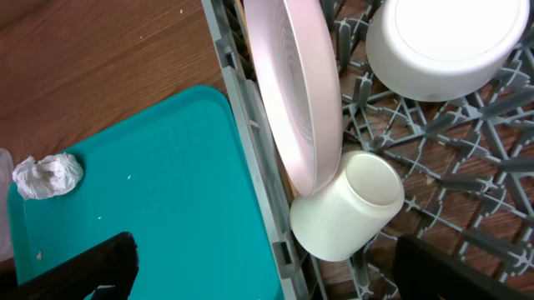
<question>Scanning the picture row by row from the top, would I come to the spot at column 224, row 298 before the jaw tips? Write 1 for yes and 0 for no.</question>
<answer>0.</answer>
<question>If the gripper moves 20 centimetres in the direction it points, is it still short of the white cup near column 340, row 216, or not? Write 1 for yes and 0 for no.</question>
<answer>0</answer>
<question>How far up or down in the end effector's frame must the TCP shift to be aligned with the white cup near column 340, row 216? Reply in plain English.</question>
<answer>It's 5.4 centimetres down.</answer>
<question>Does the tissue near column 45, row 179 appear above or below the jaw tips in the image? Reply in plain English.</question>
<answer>In the image, the tissue near column 45, row 179 is above the jaw tips.</answer>
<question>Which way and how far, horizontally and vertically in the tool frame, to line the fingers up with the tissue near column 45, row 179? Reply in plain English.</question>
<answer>It's 31.8 centimetres to the left and 13.0 centimetres down.</answer>
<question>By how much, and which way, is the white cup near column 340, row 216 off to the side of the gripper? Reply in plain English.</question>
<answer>Best guess: 5.4 centimetres to the right.</answer>
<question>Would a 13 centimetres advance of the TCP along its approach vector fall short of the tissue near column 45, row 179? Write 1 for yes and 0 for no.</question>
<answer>1</answer>
